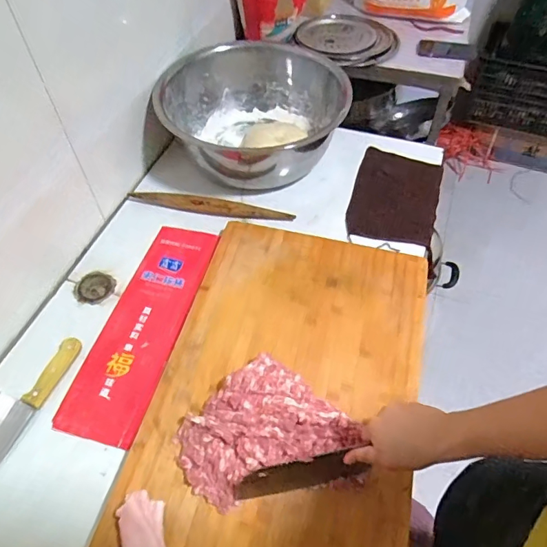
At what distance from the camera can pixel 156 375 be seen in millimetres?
695

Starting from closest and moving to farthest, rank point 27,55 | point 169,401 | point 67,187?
point 169,401 < point 67,187 < point 27,55

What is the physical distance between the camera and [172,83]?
1.00 m

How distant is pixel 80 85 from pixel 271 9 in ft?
1.76

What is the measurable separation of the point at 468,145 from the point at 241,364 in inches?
70.98

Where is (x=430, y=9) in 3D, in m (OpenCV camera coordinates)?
(0.444, -0.742, 1.268)

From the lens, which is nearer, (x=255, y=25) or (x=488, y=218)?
(x=255, y=25)

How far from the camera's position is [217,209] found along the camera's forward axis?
0.89 metres

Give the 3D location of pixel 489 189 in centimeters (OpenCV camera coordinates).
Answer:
(100.0, -38.8, 208.3)

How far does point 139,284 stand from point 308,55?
0.63 metres

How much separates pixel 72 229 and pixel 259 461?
553mm

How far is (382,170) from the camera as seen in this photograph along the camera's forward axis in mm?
1048

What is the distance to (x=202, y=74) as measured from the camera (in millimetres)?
1035

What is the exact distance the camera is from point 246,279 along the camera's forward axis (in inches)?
30.62

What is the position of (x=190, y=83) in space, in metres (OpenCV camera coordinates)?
(-0.190, -0.434, 1.030)

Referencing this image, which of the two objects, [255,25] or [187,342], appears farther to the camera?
[255,25]

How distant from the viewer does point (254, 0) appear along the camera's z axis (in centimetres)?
115.6

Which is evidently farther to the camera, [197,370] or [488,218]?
[488,218]

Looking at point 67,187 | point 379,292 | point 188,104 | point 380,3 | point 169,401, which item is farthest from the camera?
point 380,3

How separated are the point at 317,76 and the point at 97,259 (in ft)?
2.06

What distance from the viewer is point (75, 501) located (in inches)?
23.21

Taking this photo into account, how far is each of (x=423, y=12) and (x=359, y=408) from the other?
1177 mm

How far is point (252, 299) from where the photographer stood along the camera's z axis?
29.57 inches
